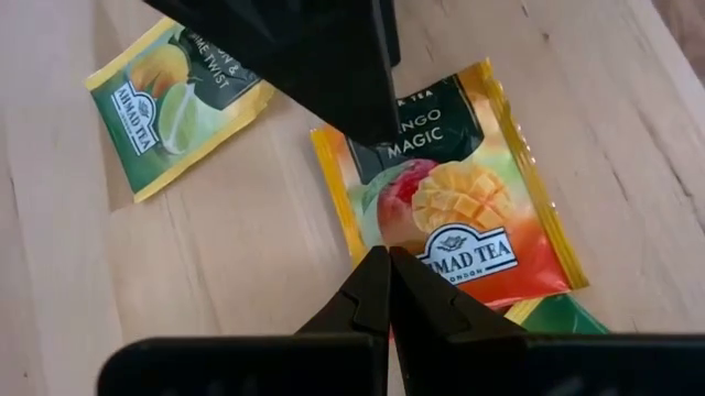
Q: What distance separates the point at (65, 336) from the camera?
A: Around 15 centimeters
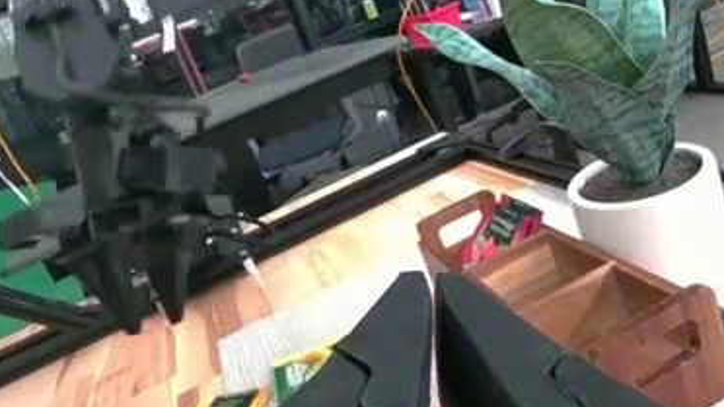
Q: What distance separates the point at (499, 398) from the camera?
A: Around 7 centimeters
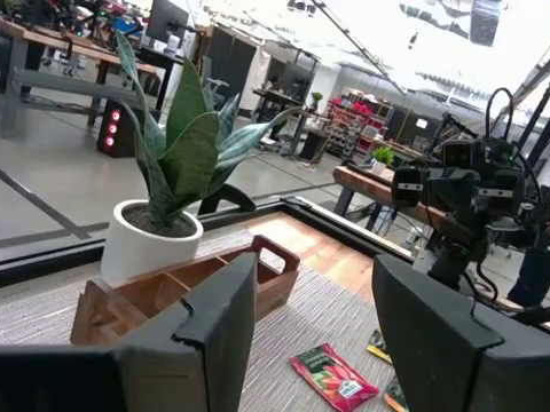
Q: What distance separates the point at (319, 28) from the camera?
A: Around 439 centimeters
